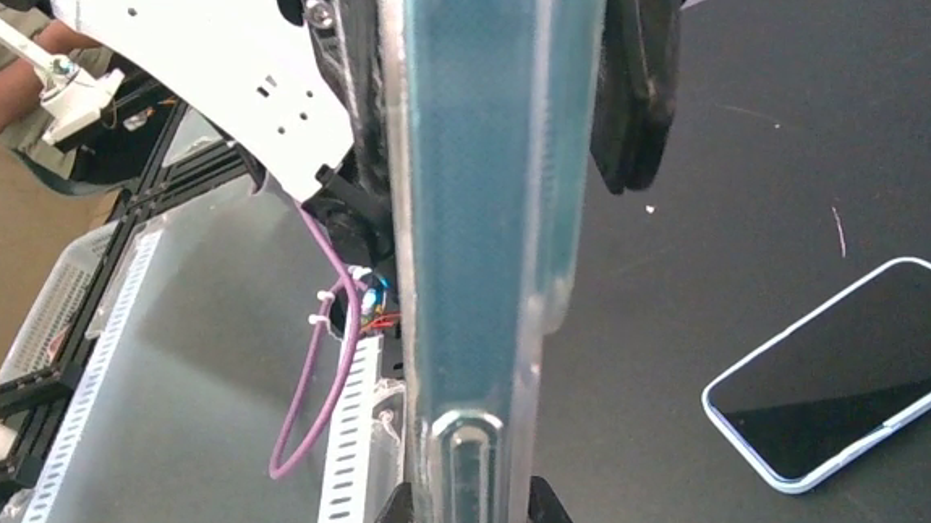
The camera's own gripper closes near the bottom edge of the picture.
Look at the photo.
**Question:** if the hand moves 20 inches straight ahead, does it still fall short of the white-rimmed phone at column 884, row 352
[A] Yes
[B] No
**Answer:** B

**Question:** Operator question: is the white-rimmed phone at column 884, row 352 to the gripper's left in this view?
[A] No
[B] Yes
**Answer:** A

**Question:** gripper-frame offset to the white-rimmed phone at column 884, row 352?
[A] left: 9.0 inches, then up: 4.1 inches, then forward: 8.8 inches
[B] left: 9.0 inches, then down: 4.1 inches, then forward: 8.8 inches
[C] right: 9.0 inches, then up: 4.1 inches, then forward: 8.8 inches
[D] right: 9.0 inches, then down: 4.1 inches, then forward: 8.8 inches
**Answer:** D

